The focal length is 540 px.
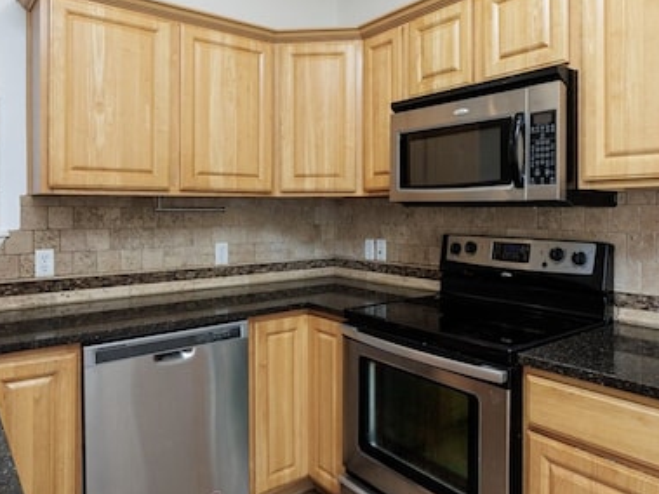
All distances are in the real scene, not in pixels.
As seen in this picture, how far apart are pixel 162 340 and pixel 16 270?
29.3 inches

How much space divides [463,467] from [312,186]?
143 centimetres

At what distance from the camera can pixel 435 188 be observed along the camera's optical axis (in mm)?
2108

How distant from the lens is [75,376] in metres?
1.89

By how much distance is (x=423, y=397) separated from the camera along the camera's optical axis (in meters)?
1.87

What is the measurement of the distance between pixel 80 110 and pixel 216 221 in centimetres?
91

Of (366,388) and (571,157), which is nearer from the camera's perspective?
(571,157)

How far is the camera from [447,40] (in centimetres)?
208

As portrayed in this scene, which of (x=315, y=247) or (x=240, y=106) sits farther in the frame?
(x=315, y=247)

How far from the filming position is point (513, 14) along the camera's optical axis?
1841 mm

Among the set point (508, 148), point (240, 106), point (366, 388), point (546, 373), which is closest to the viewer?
point (546, 373)

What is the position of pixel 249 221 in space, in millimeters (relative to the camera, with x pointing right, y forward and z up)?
(-430, 2947, 142)

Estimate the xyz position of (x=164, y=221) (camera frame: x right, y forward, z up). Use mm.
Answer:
(-794, 2639, 127)

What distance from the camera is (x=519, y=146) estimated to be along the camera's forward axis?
1755mm

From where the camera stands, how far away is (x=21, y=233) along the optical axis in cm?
227

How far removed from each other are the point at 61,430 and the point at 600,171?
1.95 metres

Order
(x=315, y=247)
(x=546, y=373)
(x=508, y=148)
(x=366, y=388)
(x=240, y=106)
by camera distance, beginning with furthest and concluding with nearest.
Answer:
1. (x=315, y=247)
2. (x=240, y=106)
3. (x=366, y=388)
4. (x=508, y=148)
5. (x=546, y=373)

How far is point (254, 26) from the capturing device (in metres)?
2.49

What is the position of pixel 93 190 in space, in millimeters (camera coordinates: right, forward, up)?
(-922, 2144, 226)

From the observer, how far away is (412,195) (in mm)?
2206

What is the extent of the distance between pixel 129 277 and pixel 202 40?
112cm

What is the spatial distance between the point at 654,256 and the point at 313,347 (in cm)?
140

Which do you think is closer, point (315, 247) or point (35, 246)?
point (35, 246)
